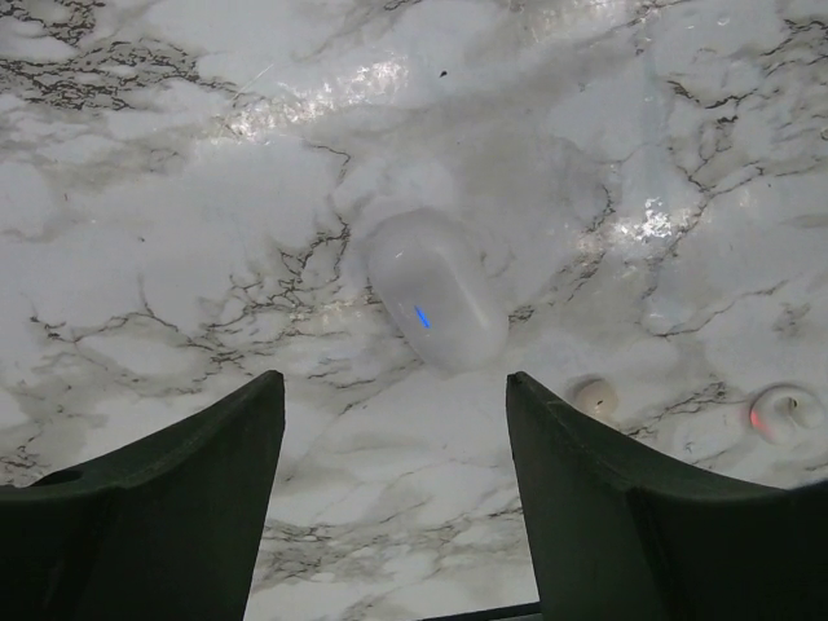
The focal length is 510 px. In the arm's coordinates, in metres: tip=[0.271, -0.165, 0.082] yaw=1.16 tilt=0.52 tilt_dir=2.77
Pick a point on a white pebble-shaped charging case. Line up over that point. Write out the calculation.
White pebble-shaped charging case: at (427, 277)
Going straight down, the gripper lands at: (404, 319)
Offset right in the image: about 0.009 m
Offset up in the image: about 0.015 m
Image right, in the arm's axes = (cos(yaw), sin(yaw)) = (cos(1.16), sin(1.16)) = (0.399, 0.917)
Image up, in the arm's axes = (-sin(yaw), cos(yaw)) = (-0.917, 0.399)
Move = offset right * image right + offset up * image up = 0.009 * (0.399, 0.917) + 0.015 * (-0.917, 0.399) = (-0.010, 0.014) m
Target = tip + move = (0.271, -0.165) + (-0.010, 0.014) = (0.261, -0.151) m
Distance to move = sqrt((-0.010)^2 + 0.014^2) = 0.017 m
Lined up to begin with (within 0.02 m)? 0.017 < 0.02, so yes
